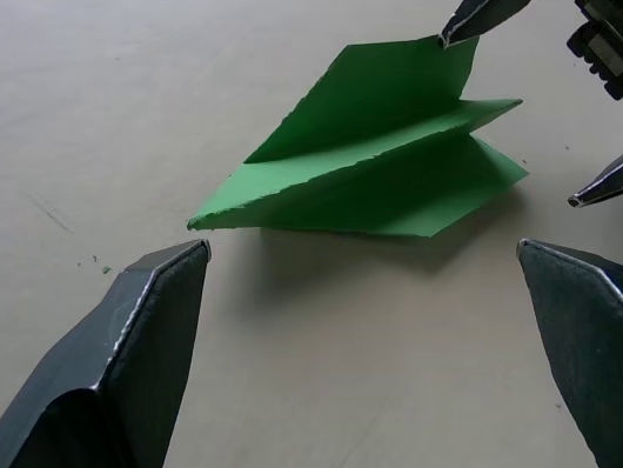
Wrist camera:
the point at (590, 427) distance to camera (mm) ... 74
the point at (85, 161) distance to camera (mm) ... 169
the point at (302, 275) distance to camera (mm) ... 163
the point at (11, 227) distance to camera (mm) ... 150
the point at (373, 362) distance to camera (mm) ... 150
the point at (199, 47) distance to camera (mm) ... 218
